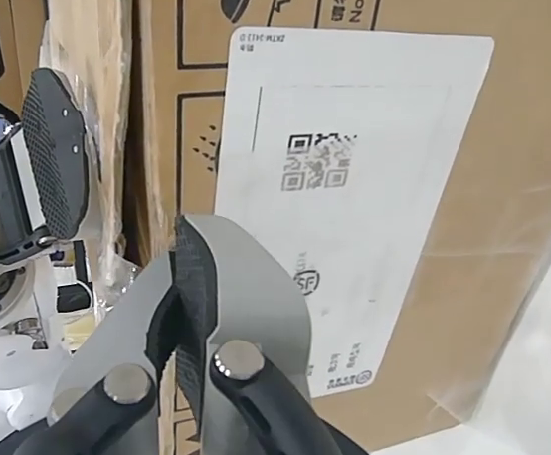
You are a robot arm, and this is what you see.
Question: Find the white shipping label and give the pixel.
Answer: 357,156

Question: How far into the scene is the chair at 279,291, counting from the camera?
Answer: not in frame

Question: Point 253,144 further away than point 371,277? Reply YES or NO.
Answer: NO

